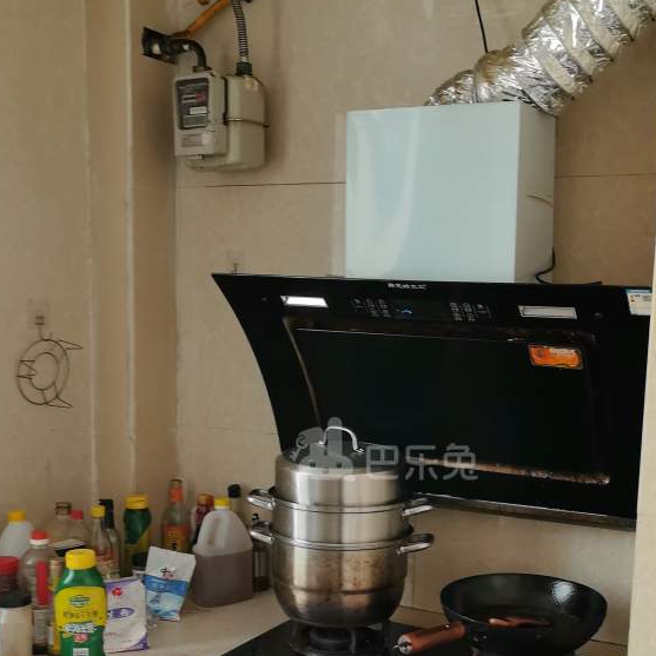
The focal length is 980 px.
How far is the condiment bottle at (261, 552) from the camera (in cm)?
245.1
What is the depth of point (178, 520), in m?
2.423
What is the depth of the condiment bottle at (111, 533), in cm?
226.8
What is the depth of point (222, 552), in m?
2.315
